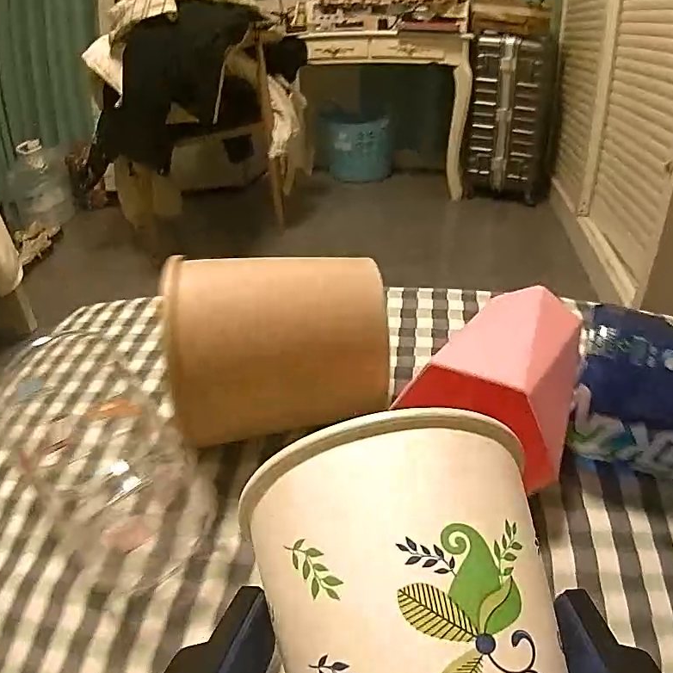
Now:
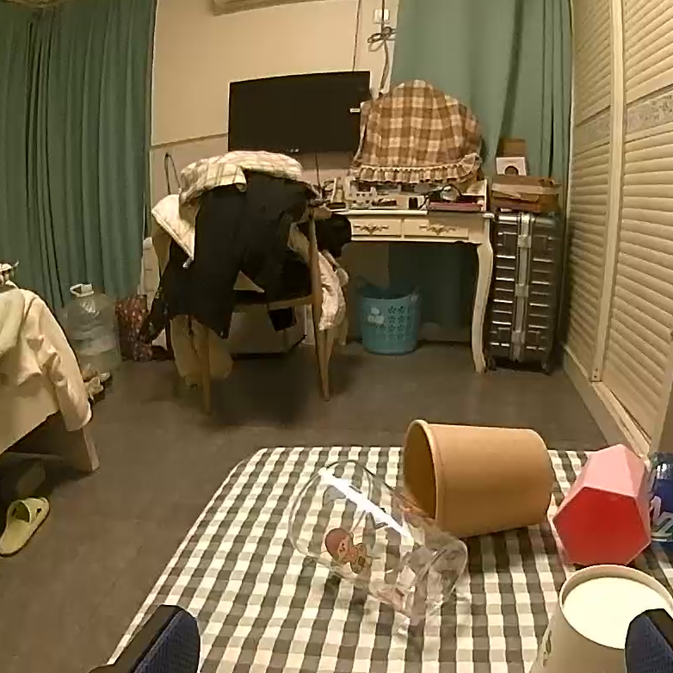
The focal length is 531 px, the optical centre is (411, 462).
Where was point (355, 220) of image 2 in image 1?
[314, 43]
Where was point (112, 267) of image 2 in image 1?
[65, 120]
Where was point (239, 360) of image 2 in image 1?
[193, 196]
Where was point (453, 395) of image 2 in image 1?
[422, 224]
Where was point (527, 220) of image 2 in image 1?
[511, 42]
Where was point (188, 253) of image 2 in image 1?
[118, 91]
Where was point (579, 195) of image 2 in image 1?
[574, 22]
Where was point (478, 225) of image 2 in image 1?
[455, 46]
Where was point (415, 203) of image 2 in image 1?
[385, 24]
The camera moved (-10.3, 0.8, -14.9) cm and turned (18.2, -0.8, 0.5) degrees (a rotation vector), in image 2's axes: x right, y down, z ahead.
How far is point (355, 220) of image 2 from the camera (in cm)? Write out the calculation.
Match in image 1: (314, 43)
Lens distortion: too large to triangulate
Depth by eye ≈ 205.1 cm
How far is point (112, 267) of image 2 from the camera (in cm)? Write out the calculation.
Match in image 1: (65, 120)
Lens distortion: too large to triangulate
Depth by eye ≈ 270.0 cm
